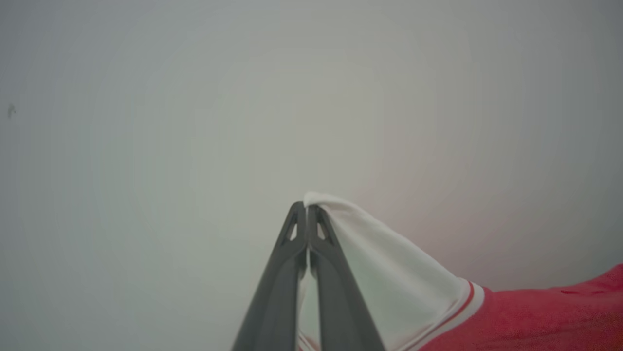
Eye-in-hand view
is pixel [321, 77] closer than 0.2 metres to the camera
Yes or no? No.
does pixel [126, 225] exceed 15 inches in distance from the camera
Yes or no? No.
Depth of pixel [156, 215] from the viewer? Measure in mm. ~266 millimetres.
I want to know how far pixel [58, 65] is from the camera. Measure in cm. ~23.7 centimetres.
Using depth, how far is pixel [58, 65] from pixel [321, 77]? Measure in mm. ~281 millimetres.
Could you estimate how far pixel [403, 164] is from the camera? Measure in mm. ~297 millimetres.
